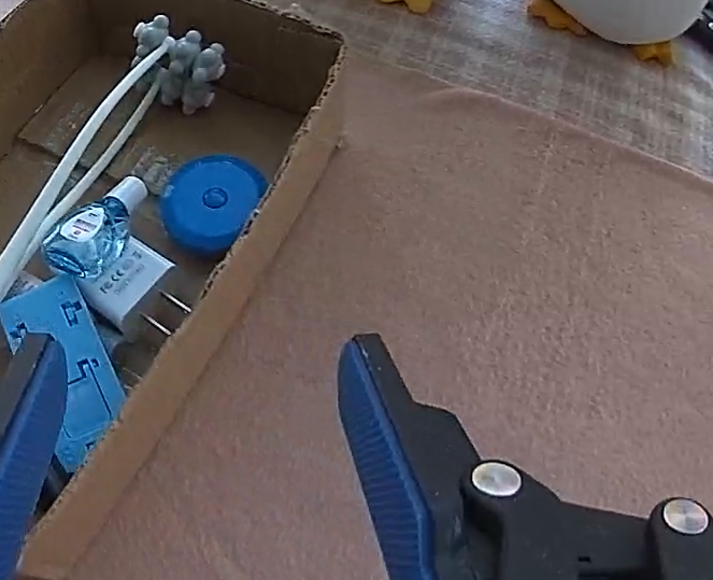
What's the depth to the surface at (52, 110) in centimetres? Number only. 32.4
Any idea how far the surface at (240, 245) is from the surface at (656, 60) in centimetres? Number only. 31.5
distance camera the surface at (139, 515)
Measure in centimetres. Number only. 24.3
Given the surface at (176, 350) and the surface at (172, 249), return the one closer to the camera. surface at (176, 350)
